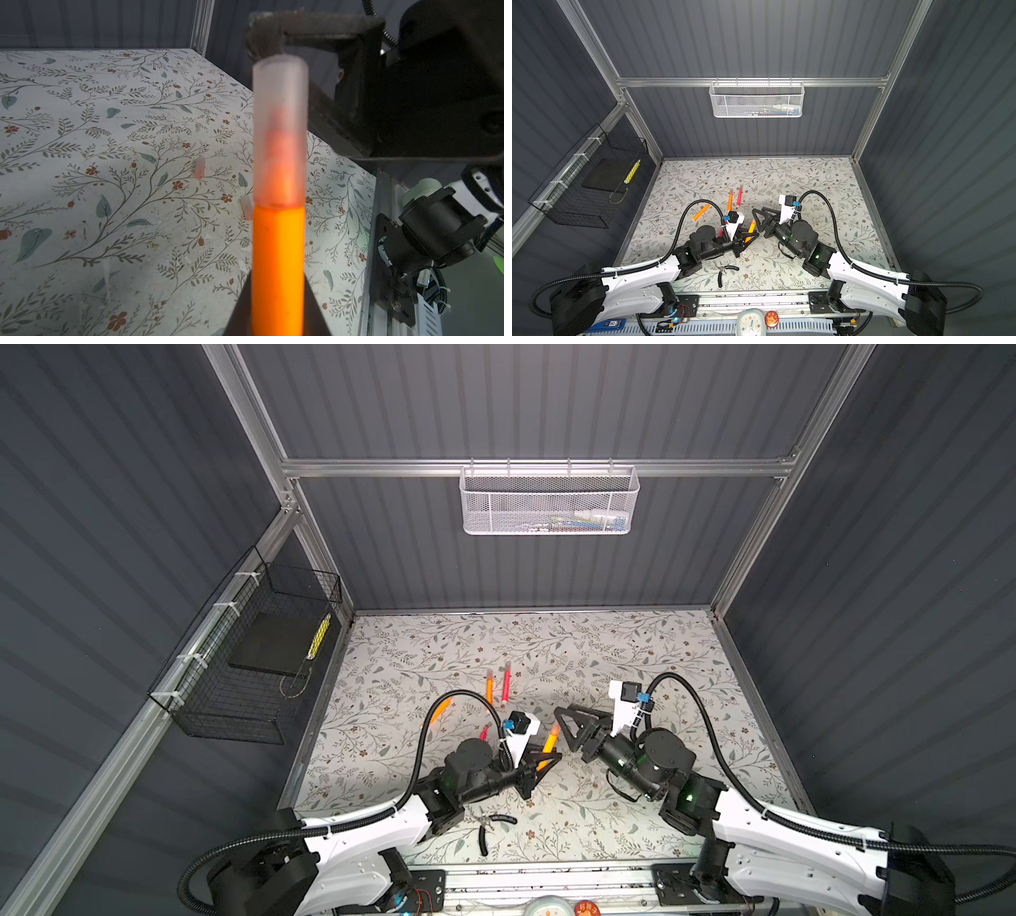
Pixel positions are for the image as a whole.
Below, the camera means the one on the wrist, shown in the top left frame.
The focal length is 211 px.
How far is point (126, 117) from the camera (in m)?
0.373
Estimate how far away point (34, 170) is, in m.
0.253
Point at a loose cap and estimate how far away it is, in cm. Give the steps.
Pixel: (199, 168)
Edge pixels: (198, 179), (200, 155)
Size in the image = √((200 - 198)² + (179 - 155)²) = 24 px
Actual size ≈ 4.2 cm
Depth = focal length × actual size / size in the image = 211 × 4.2 / 24 = 36.9 cm
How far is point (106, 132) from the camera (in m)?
0.334
